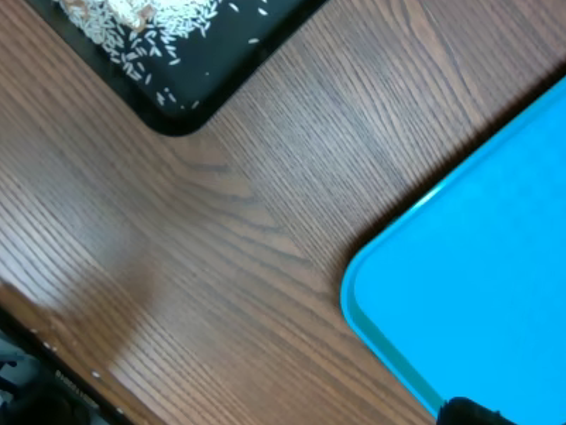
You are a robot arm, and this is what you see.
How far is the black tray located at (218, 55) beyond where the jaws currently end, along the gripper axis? 25.7 cm.
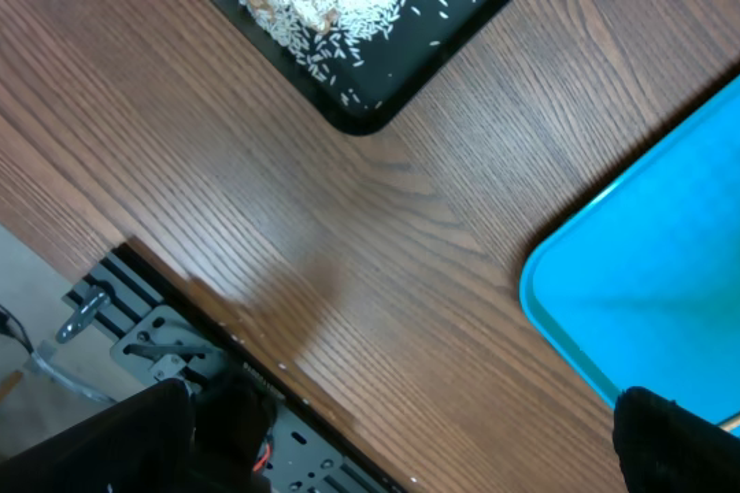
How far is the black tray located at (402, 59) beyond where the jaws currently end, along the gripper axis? 25.6 cm.
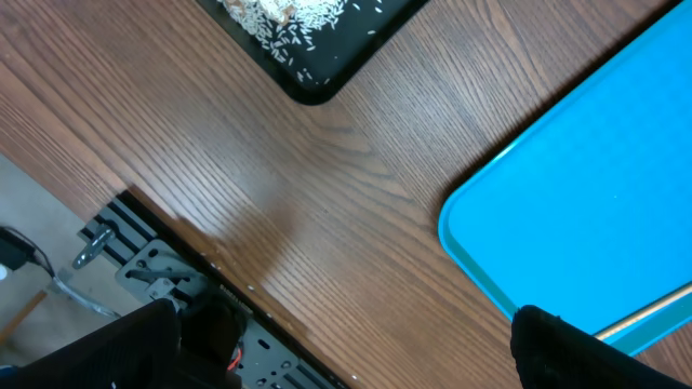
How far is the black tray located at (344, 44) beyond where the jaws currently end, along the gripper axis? 25.2 cm.
